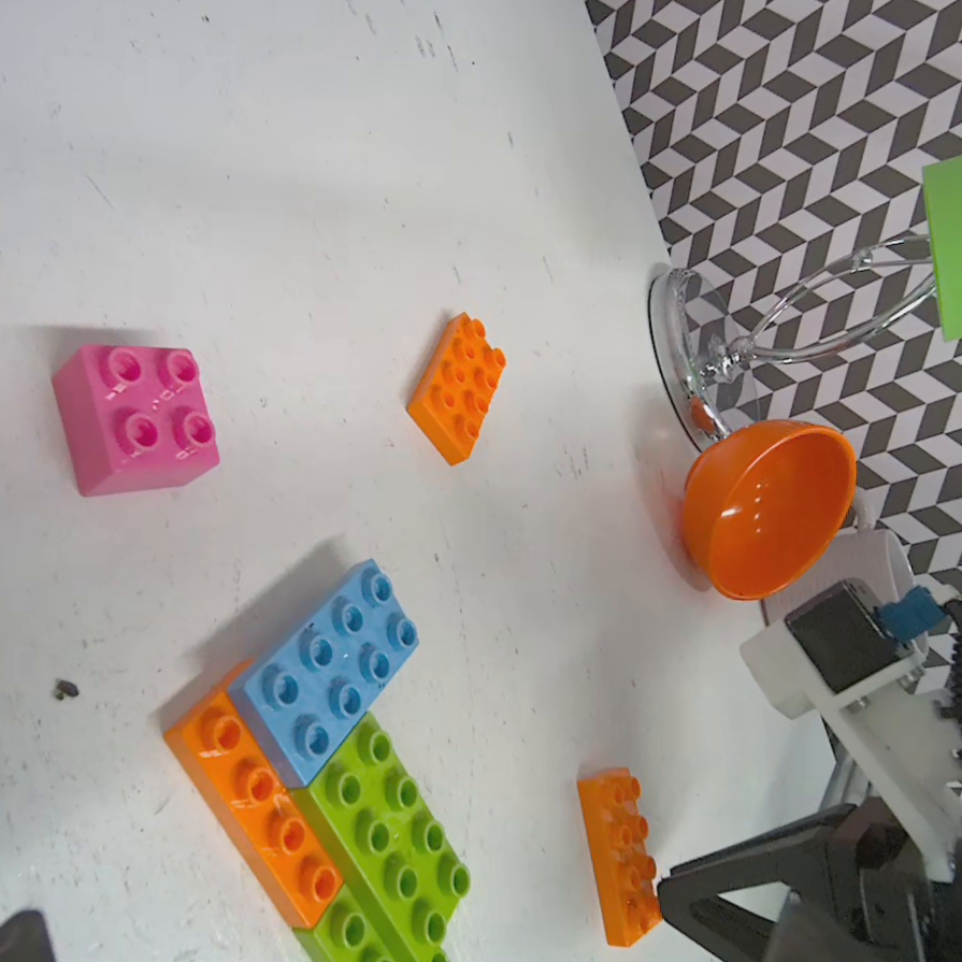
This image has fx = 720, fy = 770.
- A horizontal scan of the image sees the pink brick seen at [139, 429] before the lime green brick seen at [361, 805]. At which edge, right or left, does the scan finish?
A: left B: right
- B
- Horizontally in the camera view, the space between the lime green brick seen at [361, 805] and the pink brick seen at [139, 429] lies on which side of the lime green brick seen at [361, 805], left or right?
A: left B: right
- A
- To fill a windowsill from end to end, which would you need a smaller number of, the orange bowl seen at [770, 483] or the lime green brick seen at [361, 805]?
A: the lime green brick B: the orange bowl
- B
